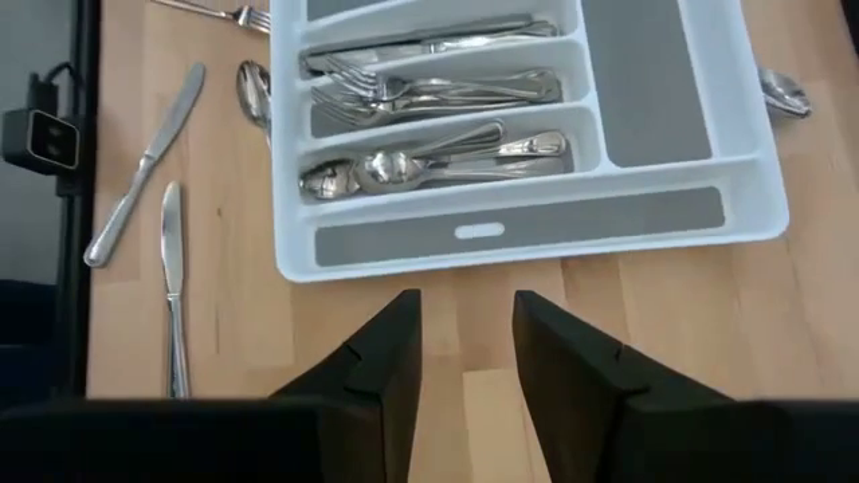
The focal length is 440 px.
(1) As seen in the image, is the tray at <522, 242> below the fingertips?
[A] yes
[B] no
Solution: B
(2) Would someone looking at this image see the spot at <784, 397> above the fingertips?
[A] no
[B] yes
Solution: A
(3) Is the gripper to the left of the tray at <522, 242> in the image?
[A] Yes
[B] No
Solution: A
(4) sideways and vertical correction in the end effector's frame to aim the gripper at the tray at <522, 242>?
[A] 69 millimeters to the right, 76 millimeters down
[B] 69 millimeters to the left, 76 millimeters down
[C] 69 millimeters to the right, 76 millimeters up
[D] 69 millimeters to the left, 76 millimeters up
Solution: A
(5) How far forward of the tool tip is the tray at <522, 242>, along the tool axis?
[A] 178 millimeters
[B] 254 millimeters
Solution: B
